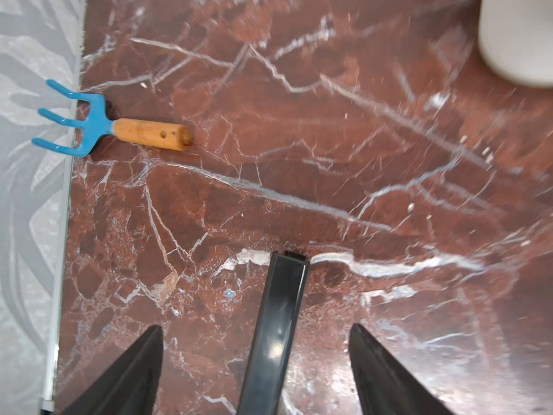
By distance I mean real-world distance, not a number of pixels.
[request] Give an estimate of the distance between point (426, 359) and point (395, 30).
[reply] Approximately 23.6 cm.
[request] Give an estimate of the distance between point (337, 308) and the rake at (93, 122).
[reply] Approximately 30.5 cm.
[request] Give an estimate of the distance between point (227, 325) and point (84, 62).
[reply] Approximately 33.7 cm.
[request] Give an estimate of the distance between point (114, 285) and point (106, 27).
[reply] Approximately 29.0 cm.
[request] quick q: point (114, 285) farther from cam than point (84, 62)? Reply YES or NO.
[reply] NO.
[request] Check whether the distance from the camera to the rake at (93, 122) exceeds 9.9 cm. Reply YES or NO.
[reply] YES.
